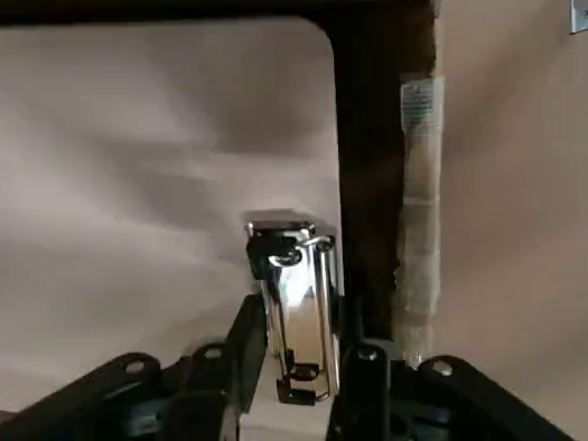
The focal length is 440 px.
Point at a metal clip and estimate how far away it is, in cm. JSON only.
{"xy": [294, 259], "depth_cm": 13.6}
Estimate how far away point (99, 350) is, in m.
0.164
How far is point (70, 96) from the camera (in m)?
0.143
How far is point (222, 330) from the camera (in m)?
0.157
